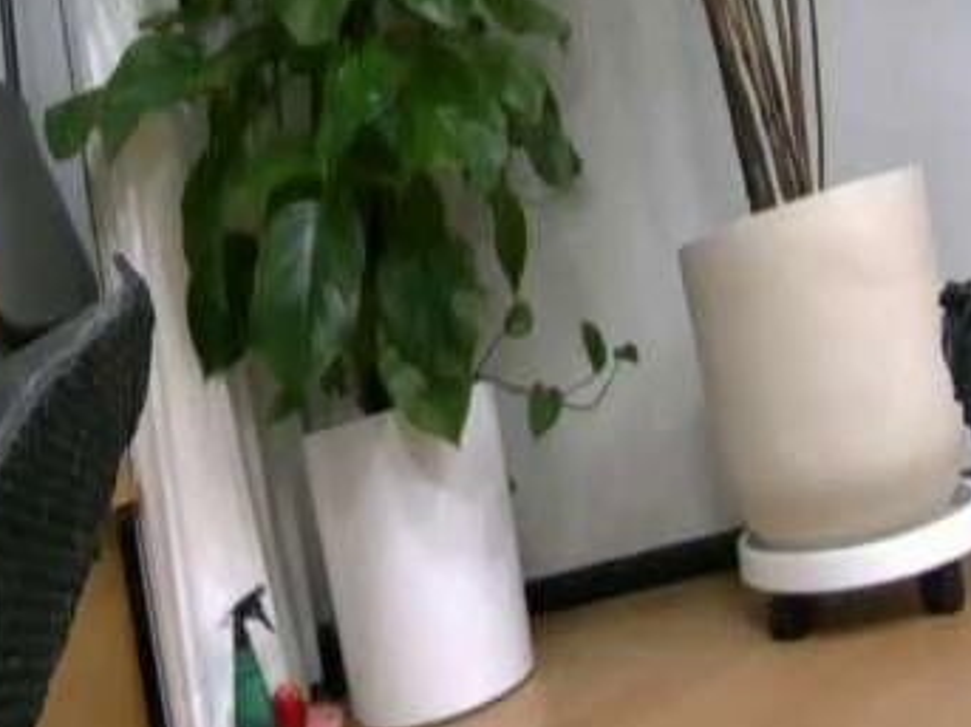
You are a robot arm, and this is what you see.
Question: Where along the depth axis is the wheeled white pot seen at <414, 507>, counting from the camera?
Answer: Somewhere near 5.3 ft.

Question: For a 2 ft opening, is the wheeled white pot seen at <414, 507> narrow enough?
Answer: yes

